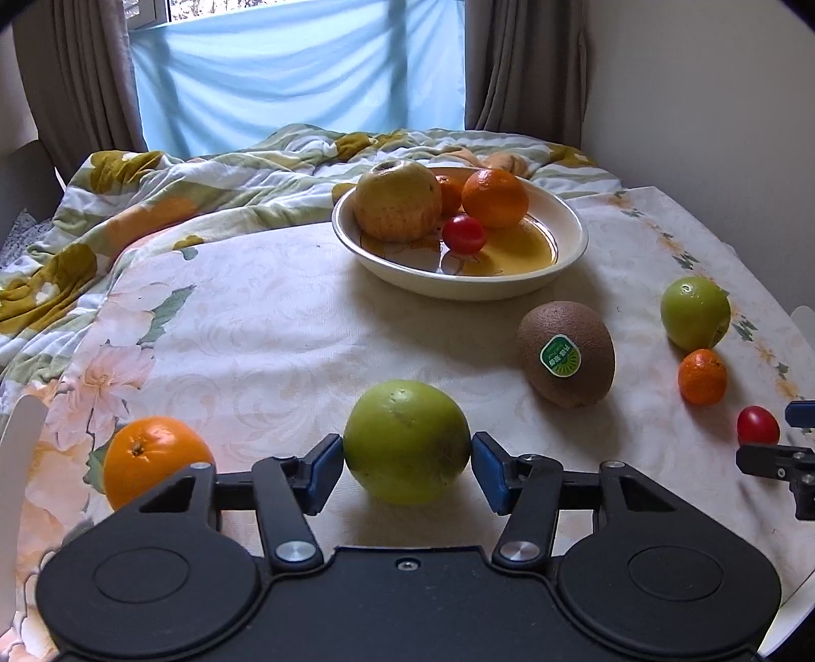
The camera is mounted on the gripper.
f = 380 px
Measured from the camera, the green fruit is 0.12 m away.
In this photo, of the rumpled quilt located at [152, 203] and the kiwi, the more distant one is the rumpled quilt.
Width-wise, the cherry tomato comes in at 0.03 m.
The cream bowl has a depth from the camera of 0.23 m.
Of the orange and the cherry tomato, the one with the larger depth is the cherry tomato.
From the viewpoint of this photo, the yellow apple is 0.26 m away.
